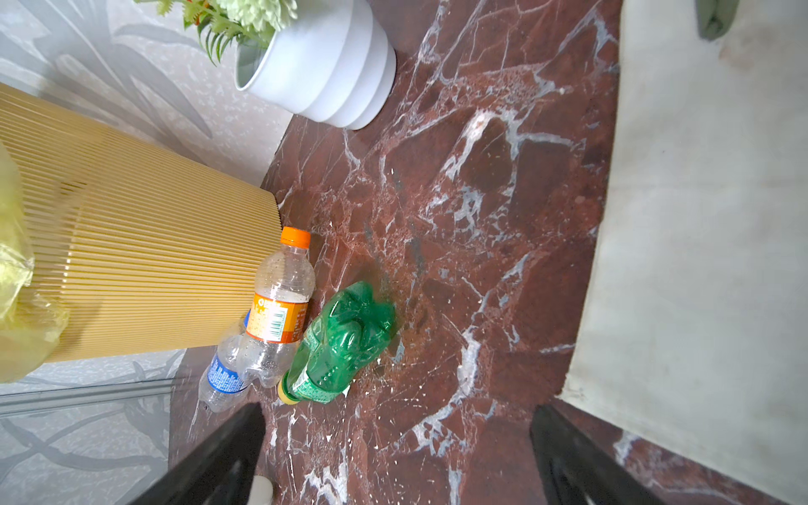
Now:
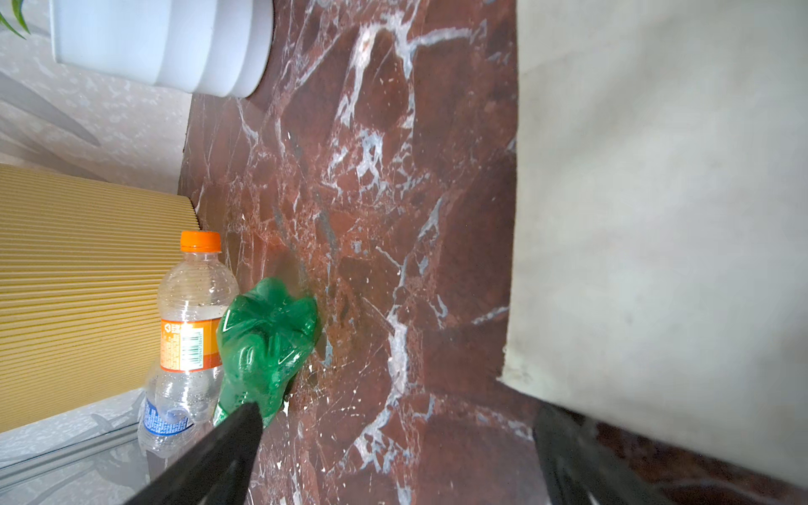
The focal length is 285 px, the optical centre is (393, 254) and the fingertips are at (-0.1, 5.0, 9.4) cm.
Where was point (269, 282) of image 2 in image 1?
[363, 285]
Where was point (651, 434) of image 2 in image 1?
[672, 448]
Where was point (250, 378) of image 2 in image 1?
[345, 356]
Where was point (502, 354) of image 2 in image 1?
[564, 378]
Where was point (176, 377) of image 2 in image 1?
[258, 344]
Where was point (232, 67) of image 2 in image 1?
[356, 110]
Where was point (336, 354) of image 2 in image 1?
[408, 354]
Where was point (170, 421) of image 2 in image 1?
[239, 379]
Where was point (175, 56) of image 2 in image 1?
[322, 98]
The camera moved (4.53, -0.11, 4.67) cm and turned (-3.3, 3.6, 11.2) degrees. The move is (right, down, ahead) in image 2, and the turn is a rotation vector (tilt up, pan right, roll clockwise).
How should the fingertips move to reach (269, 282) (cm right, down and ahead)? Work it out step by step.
In image 1: (363, 285)
Lens distortion: small
With the camera's turn undone = (363, 285) rotated by (3.3, -3.6, -11.2) degrees = (350, 276)
Shift in x = 350 - 269 = 81 px
Pixels from centre = 350 - 393 = -43 px
Depth = (focal length * move right - pixels from centre * move ahead) / shift = (285 * 4.53 - (-43) * 4.67) / 81 = (1291.05 - (-200.81)) / 81 = 1491.86 / 81 = 18.4 cm
Right of the camera = (x - centre x) * depth / focal length = (269 - 393) * 18.4 / 285 = -8.0 cm
Down from the camera = (y - centre y) * depth / focal length = (282 - 254) * 18.4 / 285 = 1.8 cm
From the fingertips = (right, down, depth) - fingertips = (-8.0, 1.8, 18.4) - (-0.1, 5.0, 9.4) = (-7.9, -3.2, 9.0) cm
Between the fingers? no
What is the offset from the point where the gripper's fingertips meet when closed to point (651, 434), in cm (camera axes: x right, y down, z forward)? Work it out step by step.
In image 1: (672, 448)
Lens distortion: small, but non-square pixels can throw off triangulation
Estimated depth: about 7.5 cm
Right of the camera: about 6.9 cm
Down from the camera: about 4.5 cm
From the fingertips = (right, down, depth) - fingertips = (6.9, 4.5, 7.5) - (-0.1, 5.0, 9.4) = (7.0, -0.5, -1.9) cm
Between the fingers? no
